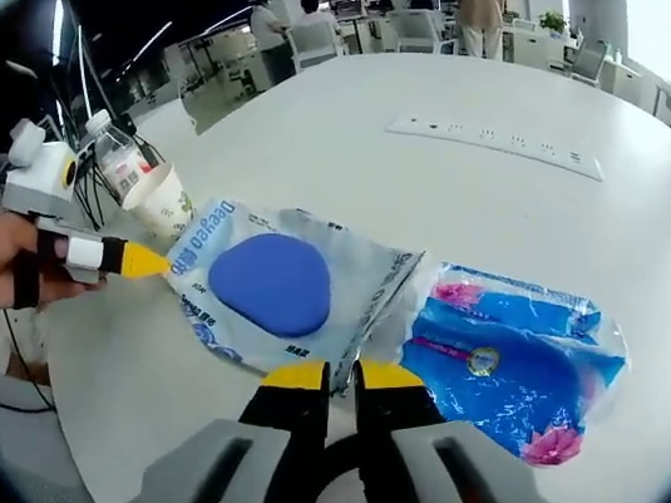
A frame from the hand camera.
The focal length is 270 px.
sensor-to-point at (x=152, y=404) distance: 14.7 centimeters
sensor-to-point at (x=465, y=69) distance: 48.1 centimeters
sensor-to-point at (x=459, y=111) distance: 32.4 centimeters
